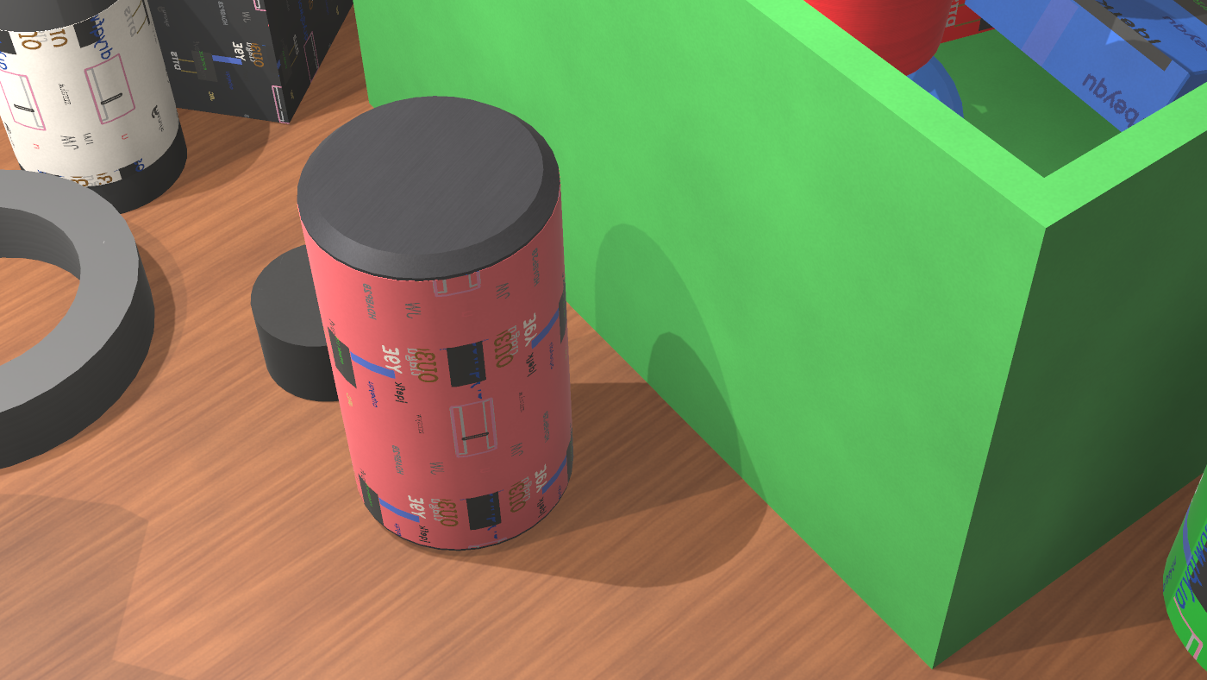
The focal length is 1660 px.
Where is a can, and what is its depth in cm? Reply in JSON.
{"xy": [445, 316], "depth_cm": 40.5}
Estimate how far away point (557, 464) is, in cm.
47.8
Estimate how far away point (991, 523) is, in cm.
41.4
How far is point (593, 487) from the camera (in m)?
0.499
